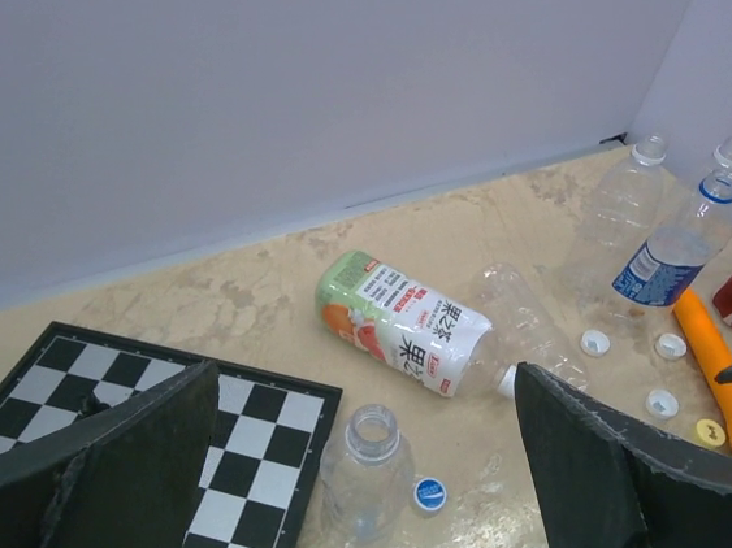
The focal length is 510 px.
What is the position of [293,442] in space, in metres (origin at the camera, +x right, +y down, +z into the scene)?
(-0.066, 0.153, 0.460)

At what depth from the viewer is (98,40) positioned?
1.510ft

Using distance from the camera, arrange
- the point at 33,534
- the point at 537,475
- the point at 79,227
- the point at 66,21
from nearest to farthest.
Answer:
the point at 33,534 → the point at 537,475 → the point at 66,21 → the point at 79,227

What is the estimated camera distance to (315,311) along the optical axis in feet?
1.794

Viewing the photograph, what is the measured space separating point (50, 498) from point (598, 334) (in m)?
0.585

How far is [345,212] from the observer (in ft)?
2.313

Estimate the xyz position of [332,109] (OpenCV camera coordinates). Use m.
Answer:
(-0.039, -0.193, 0.604)

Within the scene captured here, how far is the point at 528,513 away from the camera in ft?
1.449

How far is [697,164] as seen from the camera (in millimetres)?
780

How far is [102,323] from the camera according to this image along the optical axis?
0.565m

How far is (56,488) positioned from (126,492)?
22 millimetres

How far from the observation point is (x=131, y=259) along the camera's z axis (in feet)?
2.055

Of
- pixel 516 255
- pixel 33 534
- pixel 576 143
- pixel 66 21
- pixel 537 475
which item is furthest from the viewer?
pixel 576 143

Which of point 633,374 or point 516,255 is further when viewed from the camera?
point 516,255

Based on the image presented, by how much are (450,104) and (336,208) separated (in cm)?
20.7

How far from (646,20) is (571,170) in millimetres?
230

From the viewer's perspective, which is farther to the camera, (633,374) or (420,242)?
(420,242)

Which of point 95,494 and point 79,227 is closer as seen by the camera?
point 95,494

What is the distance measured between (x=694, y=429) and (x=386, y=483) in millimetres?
375

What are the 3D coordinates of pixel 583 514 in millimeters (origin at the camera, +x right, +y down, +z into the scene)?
(42, 47, 94)

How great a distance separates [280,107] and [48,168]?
241mm

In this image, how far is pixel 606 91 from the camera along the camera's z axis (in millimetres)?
782

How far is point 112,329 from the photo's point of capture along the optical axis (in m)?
0.561
